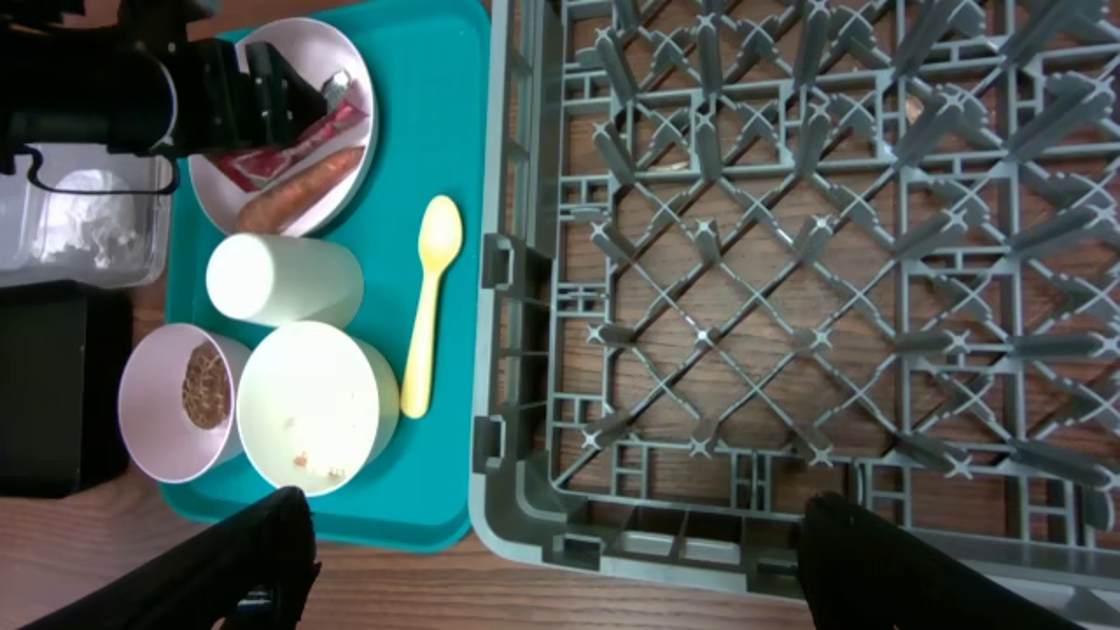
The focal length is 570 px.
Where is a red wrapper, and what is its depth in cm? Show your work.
Location: (254, 167)
Edges: (228, 176), (365, 118)
Apparent span = √((365 - 228)² + (176 - 118)²) = 149 px
Real span ≈ 11.6 cm
Distance = focal length × real span / apparent span = 570 × 11.6 / 149 = 44.4 cm
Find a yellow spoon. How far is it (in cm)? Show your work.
Location: (441, 228)
Edges: (415, 418), (446, 198)
Apparent span = √((446 - 415)² + (418 - 198)²) = 222 px
Real span ≈ 15.9 cm
Distance = focal length × real span / apparent span = 570 × 15.9 / 222 = 40.8 cm
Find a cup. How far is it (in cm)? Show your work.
Location: (282, 279)
Edges: (284, 323), (286, 237)
Apparent span = √((286 - 284)² + (323 - 237)²) = 86 px
Real span ≈ 5.8 cm
Distance = focal length × real span / apparent span = 570 × 5.8 / 86 = 38.4 cm
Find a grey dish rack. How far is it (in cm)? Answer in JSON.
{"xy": [744, 112], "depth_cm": 34.7}
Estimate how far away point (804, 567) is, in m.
0.095
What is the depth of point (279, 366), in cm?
41.7
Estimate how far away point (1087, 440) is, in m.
0.286
